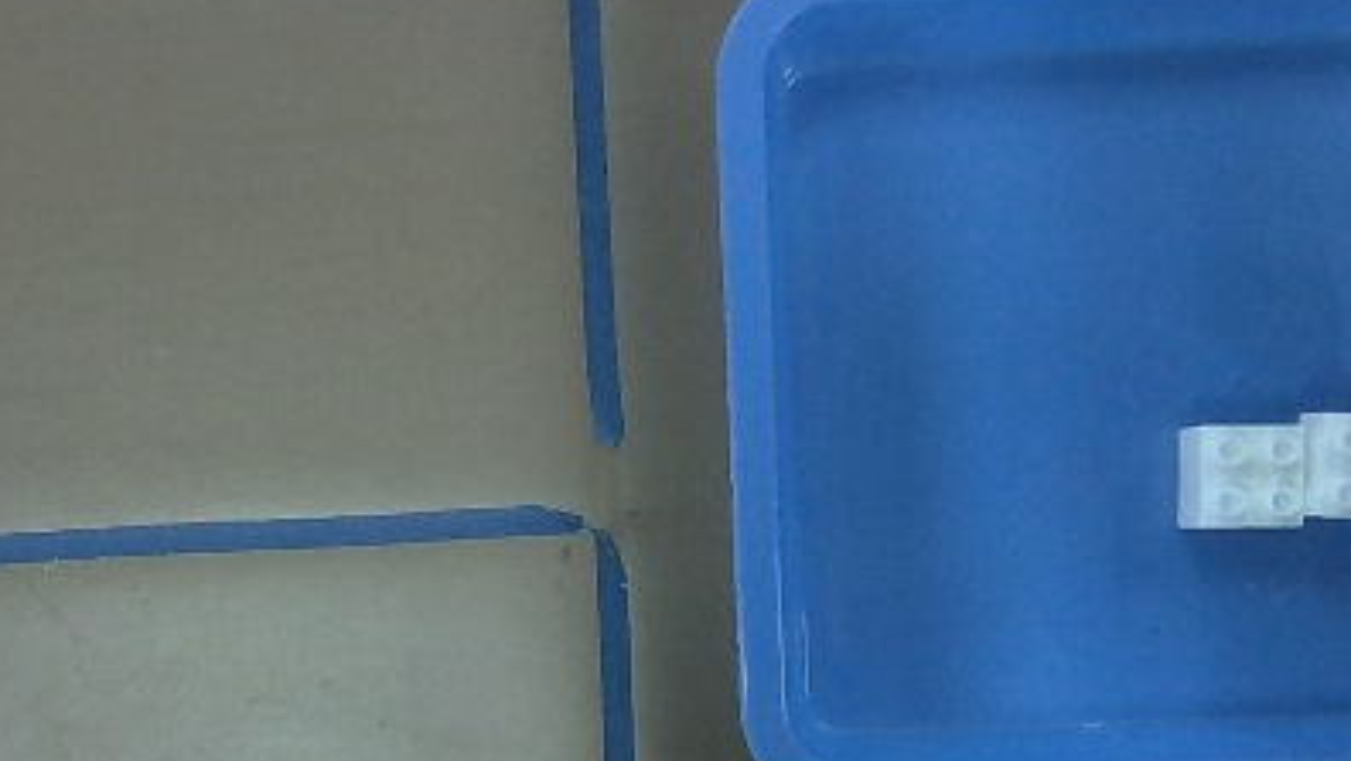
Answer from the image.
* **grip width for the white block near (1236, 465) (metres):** 0.036
